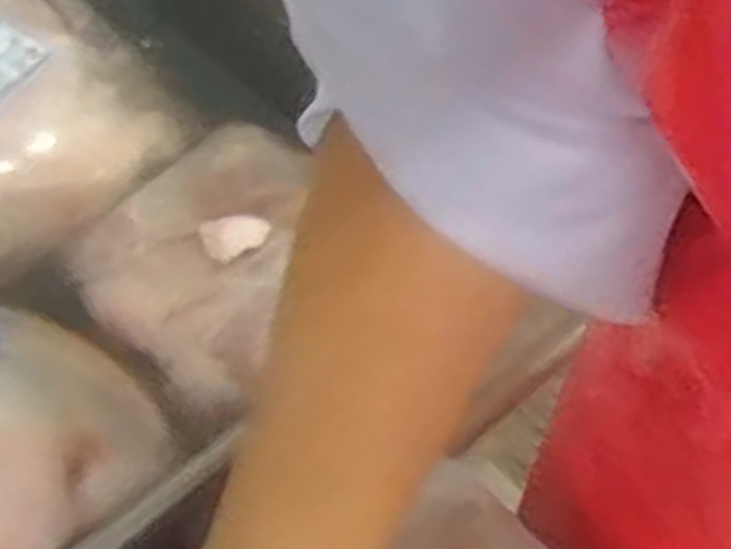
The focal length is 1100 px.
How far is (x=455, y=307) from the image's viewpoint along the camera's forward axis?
33.2cm

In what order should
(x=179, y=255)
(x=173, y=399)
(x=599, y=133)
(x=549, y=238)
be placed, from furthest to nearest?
(x=179, y=255)
(x=173, y=399)
(x=549, y=238)
(x=599, y=133)

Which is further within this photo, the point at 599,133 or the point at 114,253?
the point at 114,253

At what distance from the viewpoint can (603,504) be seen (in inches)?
19.80

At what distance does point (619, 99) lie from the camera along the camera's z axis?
0.862 ft

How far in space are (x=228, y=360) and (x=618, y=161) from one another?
0.556 metres

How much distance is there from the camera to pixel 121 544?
0.589 meters

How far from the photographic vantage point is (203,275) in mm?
866

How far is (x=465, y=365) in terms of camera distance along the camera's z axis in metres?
0.333

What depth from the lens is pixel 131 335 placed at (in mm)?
835

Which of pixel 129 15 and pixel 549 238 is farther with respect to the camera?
pixel 129 15

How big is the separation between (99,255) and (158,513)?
351mm

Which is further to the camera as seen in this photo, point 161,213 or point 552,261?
point 161,213

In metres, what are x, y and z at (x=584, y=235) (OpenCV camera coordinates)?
(0.061, -0.011, 0.316)

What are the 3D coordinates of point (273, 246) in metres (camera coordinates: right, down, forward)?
(-0.073, -0.022, 0.873)

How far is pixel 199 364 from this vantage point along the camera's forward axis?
2.676 ft

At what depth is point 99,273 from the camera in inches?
34.72

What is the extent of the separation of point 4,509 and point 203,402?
0.190 meters

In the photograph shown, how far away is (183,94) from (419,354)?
0.750 meters

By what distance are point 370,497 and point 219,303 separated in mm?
545

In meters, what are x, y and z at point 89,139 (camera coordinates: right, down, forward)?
(-0.248, -0.121, 0.973)

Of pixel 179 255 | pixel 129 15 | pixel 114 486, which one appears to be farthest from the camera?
pixel 129 15

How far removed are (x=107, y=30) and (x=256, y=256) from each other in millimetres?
307
